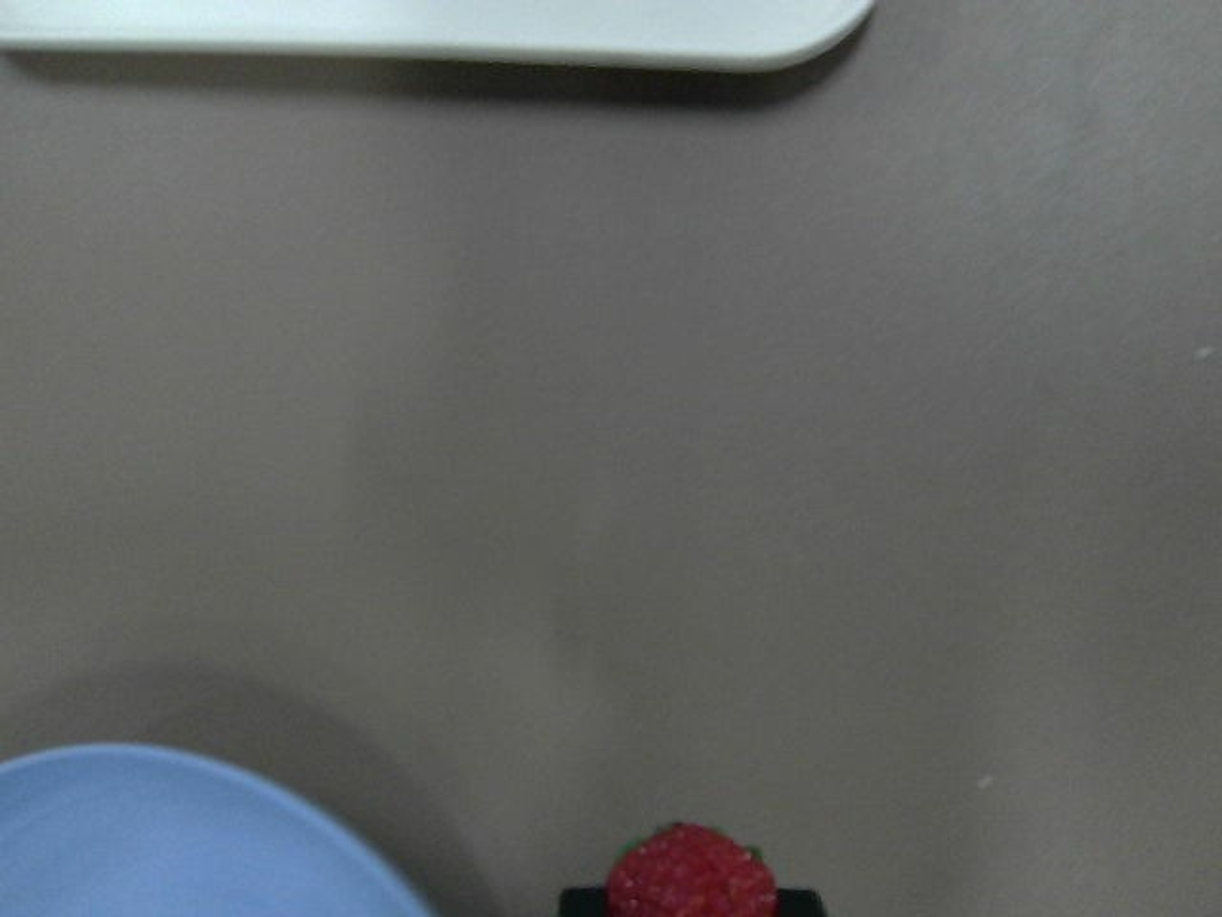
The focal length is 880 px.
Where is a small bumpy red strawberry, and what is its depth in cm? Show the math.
Pixel: (692, 875)
Edge pixels: (611, 870), (770, 870)
Apparent size = 770 - 611 = 159 px
Physical size ≈ 2.7 cm
Depth = focal length * physical size / apparent size = 880 * 2.7 / 159 = 14.9 cm
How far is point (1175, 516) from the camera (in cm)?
20.6
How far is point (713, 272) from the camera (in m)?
0.231
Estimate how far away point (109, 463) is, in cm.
26.3
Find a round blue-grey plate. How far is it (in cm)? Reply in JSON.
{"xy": [172, 833], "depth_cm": 24.8}
